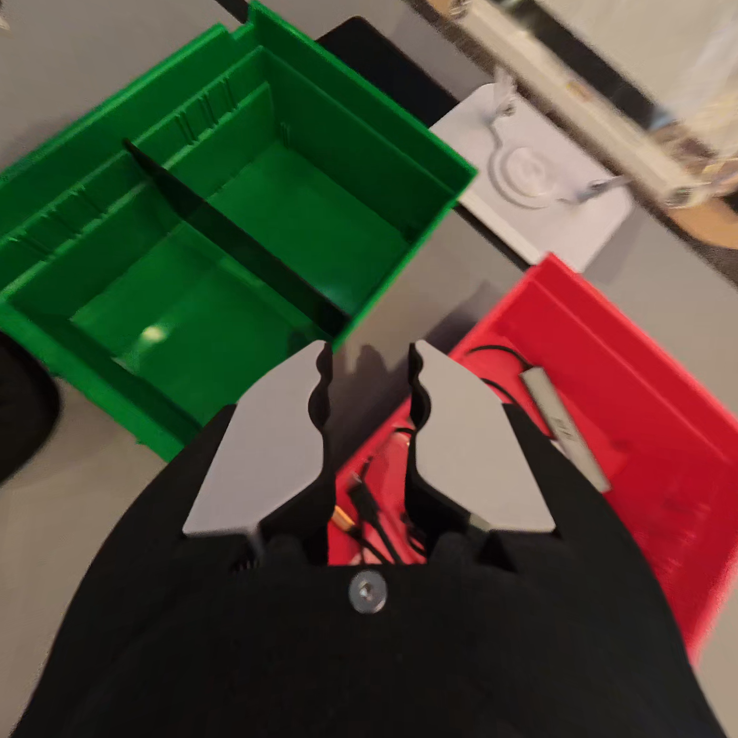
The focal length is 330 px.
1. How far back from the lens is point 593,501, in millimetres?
67 millimetres
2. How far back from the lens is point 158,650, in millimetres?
45 millimetres
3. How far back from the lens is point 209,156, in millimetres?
283 millimetres
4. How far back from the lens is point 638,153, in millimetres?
204 millimetres
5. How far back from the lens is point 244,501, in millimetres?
69 millimetres
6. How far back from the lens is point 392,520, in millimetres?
276 millimetres
